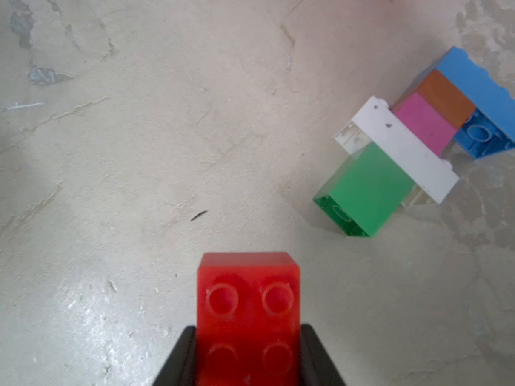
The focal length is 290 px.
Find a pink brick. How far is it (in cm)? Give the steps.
Location: (414, 112)
Edges: (403, 100), (448, 143)
Size in the image = √((448 − 403)² + (143 − 100)²) = 62 px
Actual size ≈ 3.3 cm
Depth = focal length × actual size / size in the image = 290 × 3.3 / 62 = 15.4 cm
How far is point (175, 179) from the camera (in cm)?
18.1
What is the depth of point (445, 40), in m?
0.208
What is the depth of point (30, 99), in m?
0.183
